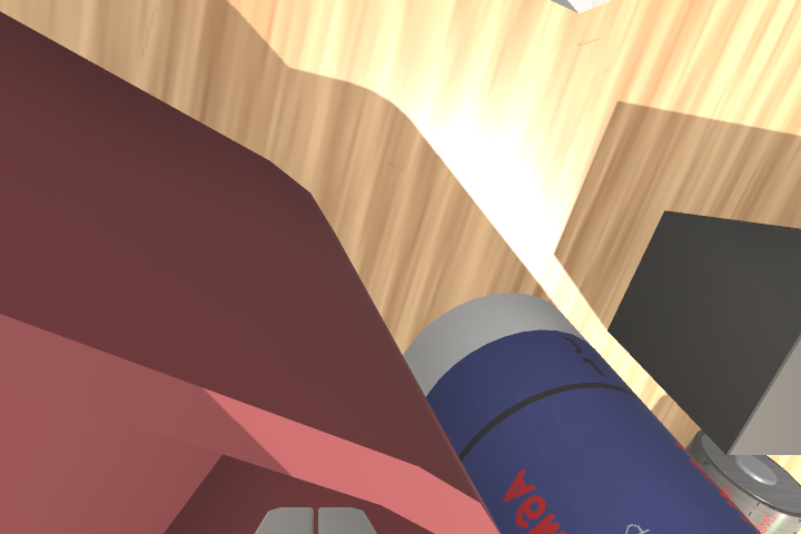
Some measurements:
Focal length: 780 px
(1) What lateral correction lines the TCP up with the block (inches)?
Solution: 3.3 inches right
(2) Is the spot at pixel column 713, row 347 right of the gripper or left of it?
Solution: right
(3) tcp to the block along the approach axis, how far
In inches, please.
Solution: 1.9 inches
